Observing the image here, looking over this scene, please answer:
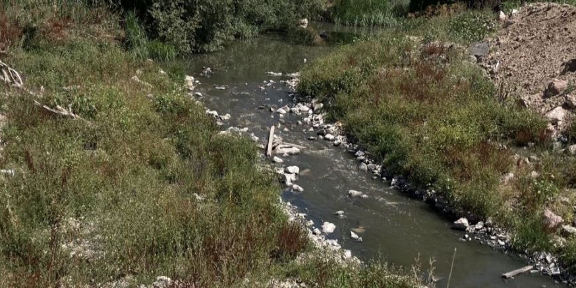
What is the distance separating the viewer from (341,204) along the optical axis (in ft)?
34.9

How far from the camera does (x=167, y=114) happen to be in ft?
43.8

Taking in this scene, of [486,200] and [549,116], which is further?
[549,116]

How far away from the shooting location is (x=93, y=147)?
35.8 ft

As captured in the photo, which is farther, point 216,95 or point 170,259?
point 216,95

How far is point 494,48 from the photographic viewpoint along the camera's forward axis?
16741 mm

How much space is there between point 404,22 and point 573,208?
1328 cm

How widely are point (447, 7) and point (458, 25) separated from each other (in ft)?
9.93

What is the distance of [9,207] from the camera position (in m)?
7.45

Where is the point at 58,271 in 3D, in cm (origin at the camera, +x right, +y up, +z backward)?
(-264, -147, -665)

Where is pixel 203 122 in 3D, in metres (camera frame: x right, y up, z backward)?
(-1.90, 0.49, -13.23)

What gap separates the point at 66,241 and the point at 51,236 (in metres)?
0.23

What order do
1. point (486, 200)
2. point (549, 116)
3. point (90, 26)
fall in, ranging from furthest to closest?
point (90, 26), point (549, 116), point (486, 200)

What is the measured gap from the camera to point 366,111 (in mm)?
14284

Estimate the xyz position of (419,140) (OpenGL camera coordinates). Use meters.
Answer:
(2.73, 0.08, -12.40)

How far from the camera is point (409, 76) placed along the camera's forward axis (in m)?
15.4

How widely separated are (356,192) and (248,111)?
5.75m

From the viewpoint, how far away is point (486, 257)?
9.00 m

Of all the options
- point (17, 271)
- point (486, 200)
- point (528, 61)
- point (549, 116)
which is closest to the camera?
point (17, 271)

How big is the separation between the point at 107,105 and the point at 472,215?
24.7ft

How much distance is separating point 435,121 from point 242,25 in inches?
582

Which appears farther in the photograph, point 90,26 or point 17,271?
point 90,26

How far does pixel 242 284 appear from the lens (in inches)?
274
